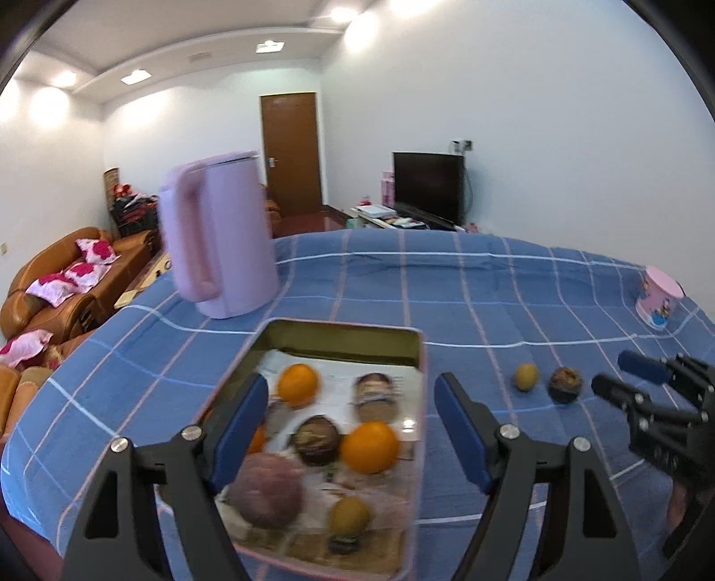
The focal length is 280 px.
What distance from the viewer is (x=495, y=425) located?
0.240 feet

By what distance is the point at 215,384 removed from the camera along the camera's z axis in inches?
9.62

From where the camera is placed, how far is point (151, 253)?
2.528 m

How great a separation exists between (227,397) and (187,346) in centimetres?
15.2

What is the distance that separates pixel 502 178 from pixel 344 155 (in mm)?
2495

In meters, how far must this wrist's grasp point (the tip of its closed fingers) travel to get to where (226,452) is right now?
0.073

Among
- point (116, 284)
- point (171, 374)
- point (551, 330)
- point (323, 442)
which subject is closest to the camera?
point (323, 442)

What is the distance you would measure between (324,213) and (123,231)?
10.317 ft

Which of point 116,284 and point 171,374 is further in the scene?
point 116,284

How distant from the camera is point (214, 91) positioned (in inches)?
107.16

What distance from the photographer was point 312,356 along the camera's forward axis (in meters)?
0.278

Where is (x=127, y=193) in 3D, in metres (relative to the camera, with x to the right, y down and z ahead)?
(-3.156, -1.596, 2.676)

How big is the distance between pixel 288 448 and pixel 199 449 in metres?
0.137

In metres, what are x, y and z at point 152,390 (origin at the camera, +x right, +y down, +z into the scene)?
(-0.211, 0.091, 0.226)

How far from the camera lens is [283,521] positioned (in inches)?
4.57

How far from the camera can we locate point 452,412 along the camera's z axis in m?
0.089

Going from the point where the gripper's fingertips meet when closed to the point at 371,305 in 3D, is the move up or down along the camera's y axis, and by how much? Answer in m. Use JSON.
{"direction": "up", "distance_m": 0.035}

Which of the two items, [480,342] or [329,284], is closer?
[480,342]

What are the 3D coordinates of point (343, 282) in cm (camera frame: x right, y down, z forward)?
(-0.9, -3.5, 40.7)

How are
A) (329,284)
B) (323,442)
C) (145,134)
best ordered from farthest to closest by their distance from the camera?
1. (145,134)
2. (329,284)
3. (323,442)

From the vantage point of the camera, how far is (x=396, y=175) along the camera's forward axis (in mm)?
1978

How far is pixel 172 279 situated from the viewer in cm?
40.5

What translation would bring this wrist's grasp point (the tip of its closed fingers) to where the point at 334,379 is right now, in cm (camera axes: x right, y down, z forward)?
(-1.4, 3.4, 11.9)

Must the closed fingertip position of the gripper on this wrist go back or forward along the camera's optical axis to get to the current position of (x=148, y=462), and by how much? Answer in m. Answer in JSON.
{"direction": "back", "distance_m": 0.075}

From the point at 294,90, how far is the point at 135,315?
4438mm

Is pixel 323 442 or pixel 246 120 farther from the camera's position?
pixel 246 120

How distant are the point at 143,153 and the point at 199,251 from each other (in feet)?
14.130
